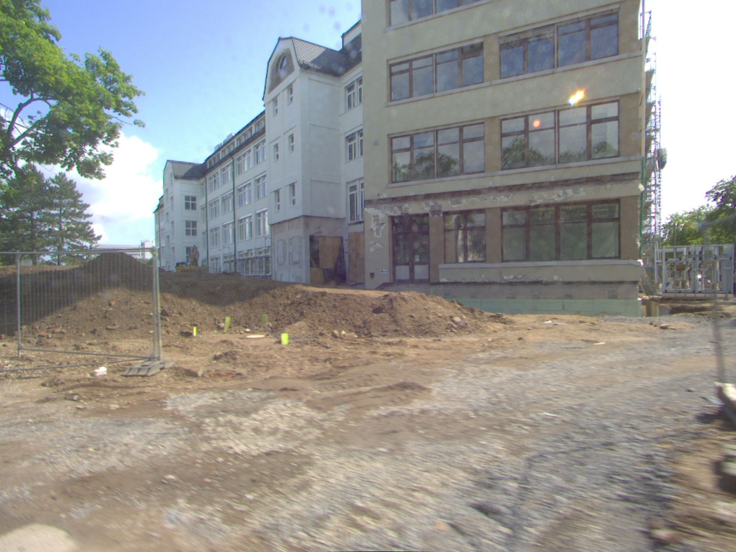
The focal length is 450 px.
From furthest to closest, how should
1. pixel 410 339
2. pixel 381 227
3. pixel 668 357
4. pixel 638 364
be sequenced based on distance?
pixel 381 227
pixel 410 339
pixel 668 357
pixel 638 364

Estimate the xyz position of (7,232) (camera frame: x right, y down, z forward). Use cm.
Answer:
(-4879, -560, 6251)

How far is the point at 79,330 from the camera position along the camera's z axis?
11.6m

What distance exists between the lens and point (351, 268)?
36.3 m

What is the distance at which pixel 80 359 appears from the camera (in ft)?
28.4

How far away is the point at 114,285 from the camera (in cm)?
1342

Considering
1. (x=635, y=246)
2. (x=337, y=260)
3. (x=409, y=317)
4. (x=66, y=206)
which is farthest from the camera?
(x=66, y=206)

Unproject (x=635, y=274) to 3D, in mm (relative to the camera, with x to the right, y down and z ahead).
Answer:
(11384, -62, 18954)

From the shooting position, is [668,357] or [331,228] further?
[331,228]

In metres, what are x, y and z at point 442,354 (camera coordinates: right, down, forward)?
(1.56, 1.58, 9.36)

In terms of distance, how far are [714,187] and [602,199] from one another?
3904 cm

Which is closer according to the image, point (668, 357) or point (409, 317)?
point (668, 357)

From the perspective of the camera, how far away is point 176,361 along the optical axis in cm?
857

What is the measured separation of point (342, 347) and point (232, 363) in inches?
103

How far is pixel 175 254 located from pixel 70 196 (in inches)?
626

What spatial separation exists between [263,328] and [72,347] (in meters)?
4.47

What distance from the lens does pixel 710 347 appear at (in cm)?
953

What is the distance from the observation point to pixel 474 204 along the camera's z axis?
22196mm

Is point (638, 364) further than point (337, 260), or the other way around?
point (337, 260)

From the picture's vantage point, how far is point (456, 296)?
2271cm

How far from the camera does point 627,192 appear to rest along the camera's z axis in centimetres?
1908

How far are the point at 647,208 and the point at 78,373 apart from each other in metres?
34.7

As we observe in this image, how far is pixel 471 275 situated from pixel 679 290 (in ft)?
31.3
